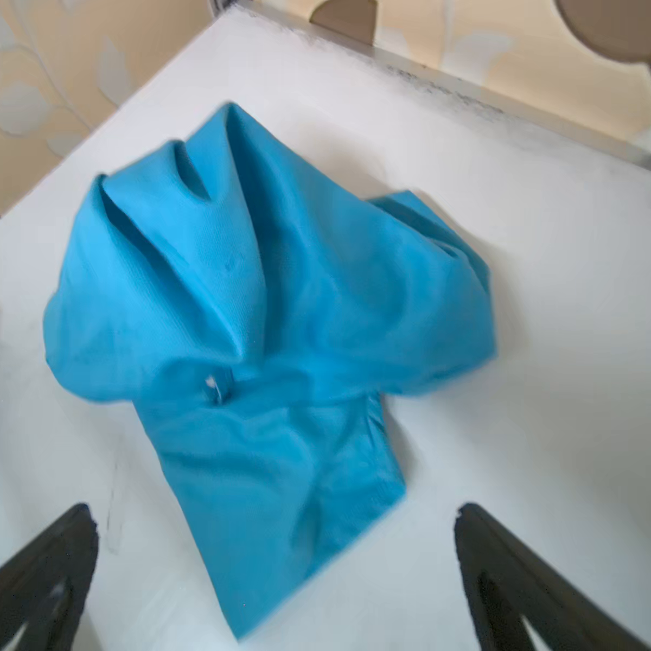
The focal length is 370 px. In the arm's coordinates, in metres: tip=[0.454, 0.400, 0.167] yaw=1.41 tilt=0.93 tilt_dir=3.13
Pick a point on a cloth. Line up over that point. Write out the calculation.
Cloth: at (254, 299)
Spot straight below the gripper: (314, 512)
Offset right in the picture ~ -0.022 m
Offset up in the picture ~ 0.102 m
Picture right, in the arm's axes = (cos(yaw), sin(yaw)) = (cos(1.41), sin(1.41)) = (0.160, 0.987)
Picture up, in the arm's axes = (-sin(yaw), cos(yaw)) = (-0.987, 0.160)
Move = offset right * picture right + offset up * picture up = -0.022 * (0.160, 0.987) + 0.102 * (-0.987, 0.160) = (-0.104, -0.005) m
New position = tip + move = (0.454, 0.400) + (-0.104, -0.005) = (0.350, 0.395) m
Length of the move = sqrt((-0.104)**2 + (-0.005)**2) = 0.104 m
Lined up before the move (within 0.02 m)? 0.104 >= 0.02, so no
